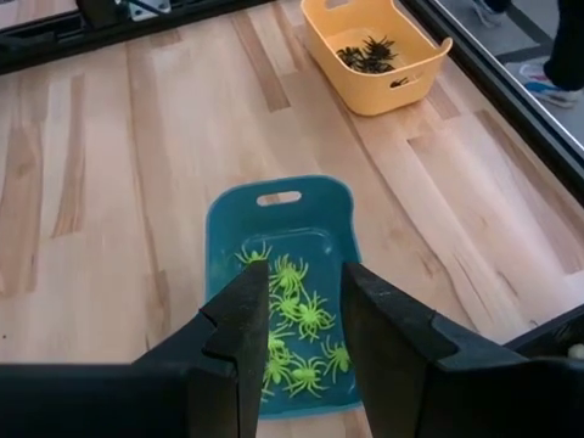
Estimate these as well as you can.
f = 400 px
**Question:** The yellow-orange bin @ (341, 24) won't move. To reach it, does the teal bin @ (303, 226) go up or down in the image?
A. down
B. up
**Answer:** B. up

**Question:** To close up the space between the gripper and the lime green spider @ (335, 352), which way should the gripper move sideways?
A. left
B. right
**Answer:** B. right

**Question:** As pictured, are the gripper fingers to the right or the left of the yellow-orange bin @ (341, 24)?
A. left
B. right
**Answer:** A. left

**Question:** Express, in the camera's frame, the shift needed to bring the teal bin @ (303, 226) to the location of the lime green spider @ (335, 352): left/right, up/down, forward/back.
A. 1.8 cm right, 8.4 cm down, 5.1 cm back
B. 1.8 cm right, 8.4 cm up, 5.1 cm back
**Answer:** A. 1.8 cm right, 8.4 cm down, 5.1 cm back

